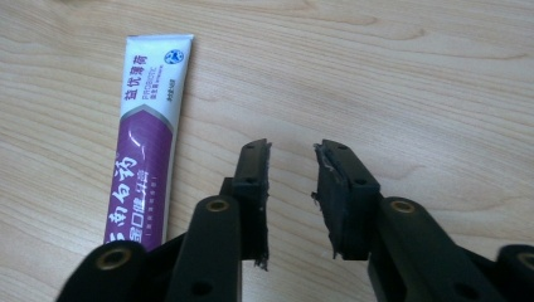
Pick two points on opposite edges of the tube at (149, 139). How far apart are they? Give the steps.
Real size ≈ 3.2 cm
Endpoints: (118, 135), (175, 143)
Size in the image = √((175 − 118)² + (143 − 135)²) = 58 px
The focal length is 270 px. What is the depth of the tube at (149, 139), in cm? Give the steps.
Distance from the camera = focal length × real size / size in the image = 270 × 3.2 / 58 = 14.9 cm
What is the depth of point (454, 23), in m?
0.190
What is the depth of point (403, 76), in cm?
18.1
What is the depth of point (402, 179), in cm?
16.2
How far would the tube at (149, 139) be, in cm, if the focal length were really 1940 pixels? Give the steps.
Distance from the camera = focal length × real size / size in the image = 1940 × 3.2 / 58 = 107.0 cm
